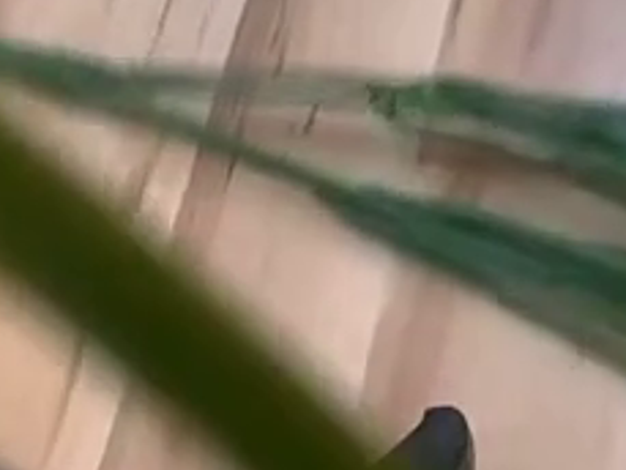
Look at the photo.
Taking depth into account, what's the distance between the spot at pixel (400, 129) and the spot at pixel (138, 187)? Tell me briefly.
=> ~0.054 metres
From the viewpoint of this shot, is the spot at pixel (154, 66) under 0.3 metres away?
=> yes
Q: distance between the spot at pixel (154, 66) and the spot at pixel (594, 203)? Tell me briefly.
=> ~0.099 metres
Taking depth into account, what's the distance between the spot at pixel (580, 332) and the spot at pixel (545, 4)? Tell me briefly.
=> My estimate is 0.070 metres.
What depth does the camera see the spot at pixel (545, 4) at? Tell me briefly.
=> Close to 0.176 metres.
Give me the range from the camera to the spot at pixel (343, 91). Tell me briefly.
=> That's 0.183 metres.
